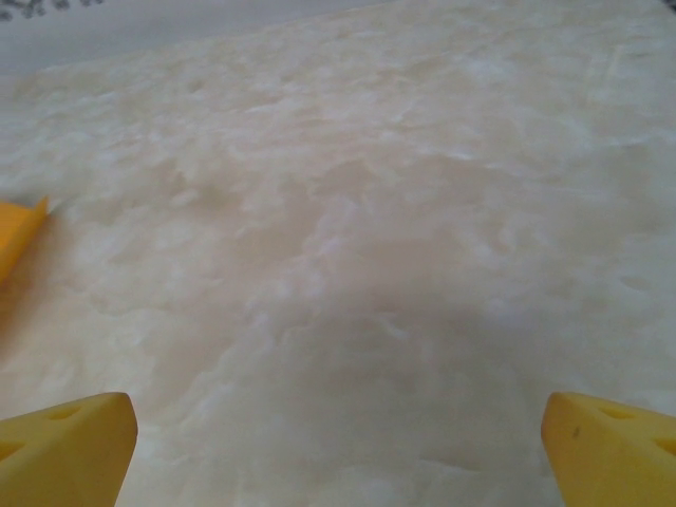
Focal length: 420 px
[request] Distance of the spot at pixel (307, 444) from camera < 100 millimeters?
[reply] No
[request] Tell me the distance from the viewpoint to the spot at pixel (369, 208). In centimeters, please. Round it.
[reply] 24 centimeters
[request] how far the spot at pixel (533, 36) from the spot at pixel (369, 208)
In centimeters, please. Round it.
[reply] 21 centimeters
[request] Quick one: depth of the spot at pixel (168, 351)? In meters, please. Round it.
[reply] 0.21 meters
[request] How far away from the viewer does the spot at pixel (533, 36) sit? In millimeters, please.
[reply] 314 millimeters
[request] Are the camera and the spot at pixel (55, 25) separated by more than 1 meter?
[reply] No
